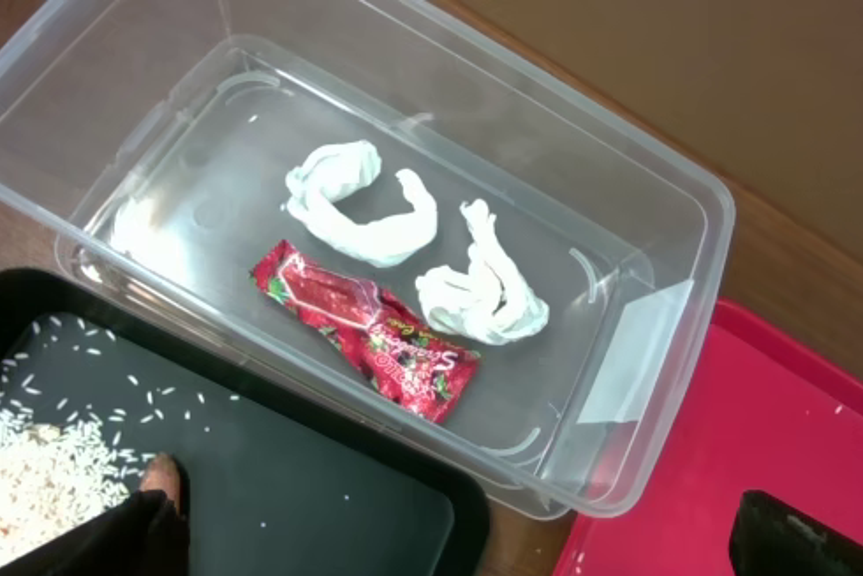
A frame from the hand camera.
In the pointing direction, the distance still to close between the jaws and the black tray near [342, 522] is six inches.
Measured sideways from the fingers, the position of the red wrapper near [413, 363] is one inch to the left.
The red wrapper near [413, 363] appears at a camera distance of thirteen inches.
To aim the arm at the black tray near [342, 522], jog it two inches to the left and six inches down.
